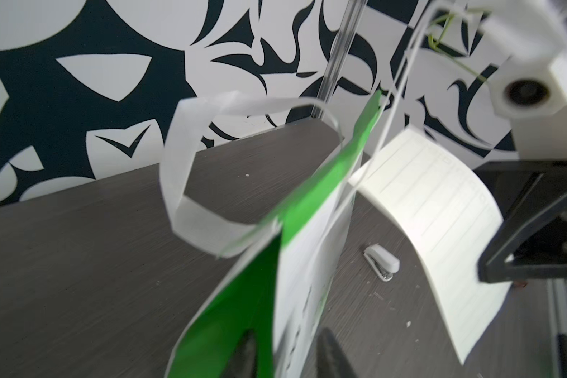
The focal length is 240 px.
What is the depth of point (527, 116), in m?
0.15
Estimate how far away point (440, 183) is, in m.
0.14
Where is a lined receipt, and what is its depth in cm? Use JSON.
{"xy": [423, 189], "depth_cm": 13.3}
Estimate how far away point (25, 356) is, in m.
0.24
